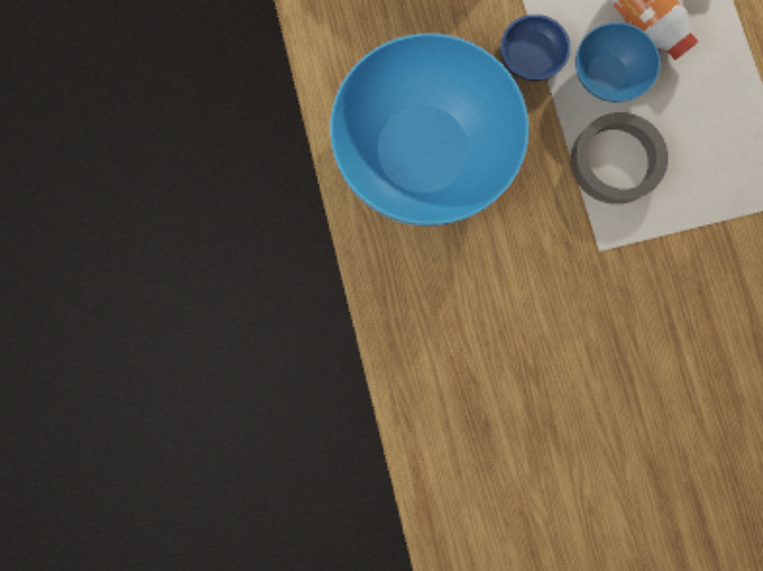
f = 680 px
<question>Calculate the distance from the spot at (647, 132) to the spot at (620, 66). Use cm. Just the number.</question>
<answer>9.0</answer>
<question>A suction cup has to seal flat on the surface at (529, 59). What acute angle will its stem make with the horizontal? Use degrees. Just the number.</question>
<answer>90</answer>
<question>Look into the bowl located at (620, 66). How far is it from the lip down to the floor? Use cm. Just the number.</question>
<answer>3.4</answer>
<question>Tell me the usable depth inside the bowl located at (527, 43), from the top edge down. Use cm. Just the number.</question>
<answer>1.6</answer>
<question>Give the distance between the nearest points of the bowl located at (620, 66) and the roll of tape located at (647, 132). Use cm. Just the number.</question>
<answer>1.1</answer>
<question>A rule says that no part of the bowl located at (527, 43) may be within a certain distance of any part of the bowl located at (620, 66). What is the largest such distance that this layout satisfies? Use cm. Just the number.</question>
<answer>0.9</answer>
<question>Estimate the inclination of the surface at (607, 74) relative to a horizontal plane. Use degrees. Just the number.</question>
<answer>0</answer>
